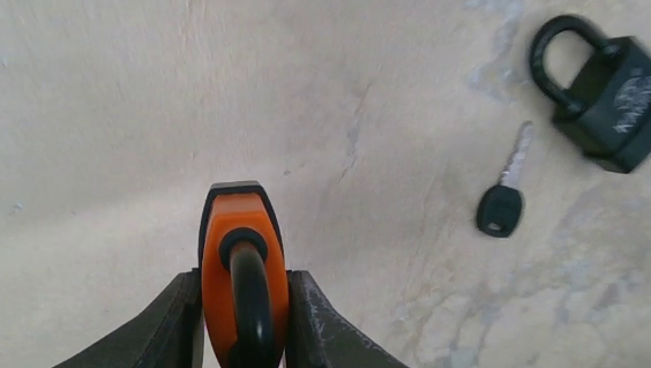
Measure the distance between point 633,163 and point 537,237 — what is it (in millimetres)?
61

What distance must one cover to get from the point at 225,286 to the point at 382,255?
0.503ft

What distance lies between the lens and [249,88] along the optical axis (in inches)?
8.49

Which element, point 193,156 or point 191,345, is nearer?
point 191,345

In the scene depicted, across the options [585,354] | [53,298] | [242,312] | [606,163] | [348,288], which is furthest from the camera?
[585,354]

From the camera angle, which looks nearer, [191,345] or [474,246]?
[191,345]

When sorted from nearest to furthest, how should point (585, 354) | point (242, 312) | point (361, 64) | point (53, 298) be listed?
point (242, 312)
point (53, 298)
point (361, 64)
point (585, 354)

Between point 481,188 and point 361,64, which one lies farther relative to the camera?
point 481,188

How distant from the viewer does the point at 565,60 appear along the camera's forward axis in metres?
0.276

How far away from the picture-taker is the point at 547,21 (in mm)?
257

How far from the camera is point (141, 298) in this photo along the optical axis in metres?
0.216

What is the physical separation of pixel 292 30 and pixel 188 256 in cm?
11.1

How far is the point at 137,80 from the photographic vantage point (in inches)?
7.76

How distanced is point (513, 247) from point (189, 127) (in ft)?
0.633

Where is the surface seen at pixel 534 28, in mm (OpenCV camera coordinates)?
(105, -79, 265)

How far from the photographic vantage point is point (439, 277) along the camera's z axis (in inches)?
10.87

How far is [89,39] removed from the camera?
187 mm

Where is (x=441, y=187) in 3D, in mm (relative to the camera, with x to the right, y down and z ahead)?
(59, 2, 264)

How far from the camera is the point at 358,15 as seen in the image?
0.747 feet

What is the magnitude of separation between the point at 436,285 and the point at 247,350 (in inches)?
7.79

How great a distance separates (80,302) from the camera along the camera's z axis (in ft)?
0.676

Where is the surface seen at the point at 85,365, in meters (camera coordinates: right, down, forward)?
(-0.038, 0.028, 0.073)

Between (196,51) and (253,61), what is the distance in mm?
25
